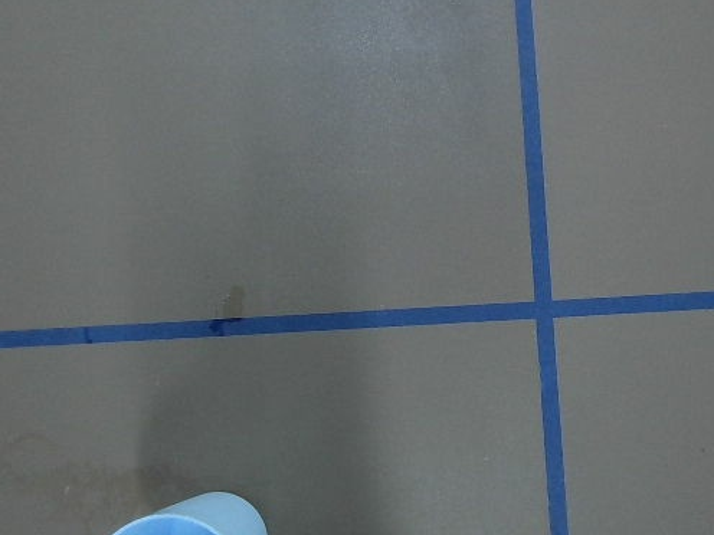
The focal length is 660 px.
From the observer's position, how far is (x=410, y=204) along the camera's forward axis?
1.256ft

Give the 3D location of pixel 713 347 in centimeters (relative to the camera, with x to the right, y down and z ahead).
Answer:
(20.0, 4.5, 36.3)

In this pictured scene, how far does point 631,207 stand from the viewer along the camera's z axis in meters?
0.372

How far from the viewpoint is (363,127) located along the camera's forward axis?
38.8 cm

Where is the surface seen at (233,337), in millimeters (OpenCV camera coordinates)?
(-71, 40, 387)

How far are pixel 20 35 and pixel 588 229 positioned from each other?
356 millimetres

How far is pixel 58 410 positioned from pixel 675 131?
0.391 meters

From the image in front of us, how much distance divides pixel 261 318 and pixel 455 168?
0.142 m

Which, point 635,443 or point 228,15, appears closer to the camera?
point 635,443

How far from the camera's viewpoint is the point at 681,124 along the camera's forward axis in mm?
372

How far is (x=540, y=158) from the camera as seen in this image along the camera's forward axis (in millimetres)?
378

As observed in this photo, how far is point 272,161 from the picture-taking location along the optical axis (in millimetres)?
391

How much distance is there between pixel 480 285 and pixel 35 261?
26.0 cm

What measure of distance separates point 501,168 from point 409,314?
9.9 centimetres

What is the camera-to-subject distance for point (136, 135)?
399 millimetres

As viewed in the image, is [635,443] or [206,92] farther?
[206,92]

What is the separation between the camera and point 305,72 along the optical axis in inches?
15.47

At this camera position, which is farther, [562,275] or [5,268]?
[5,268]

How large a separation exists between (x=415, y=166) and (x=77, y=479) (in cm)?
26.5

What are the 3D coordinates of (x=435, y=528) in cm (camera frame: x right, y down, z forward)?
(4.4, 14.6, 37.0)

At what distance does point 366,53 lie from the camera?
0.390 metres
